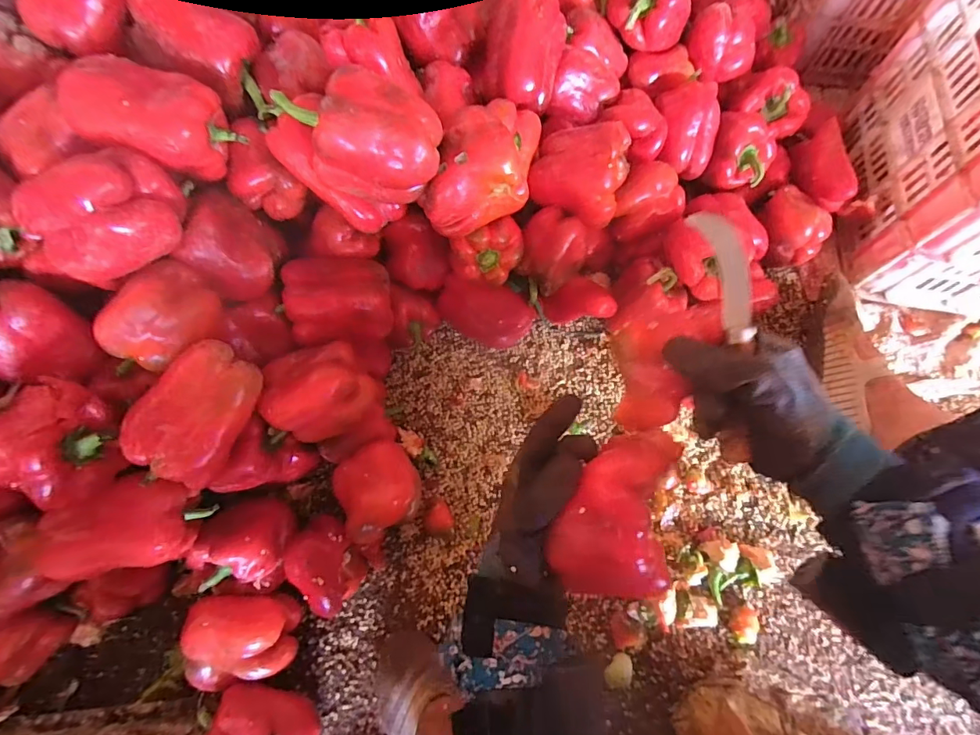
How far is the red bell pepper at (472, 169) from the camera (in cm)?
44.9
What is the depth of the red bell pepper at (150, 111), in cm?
42.8
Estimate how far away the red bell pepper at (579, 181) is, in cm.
51.3
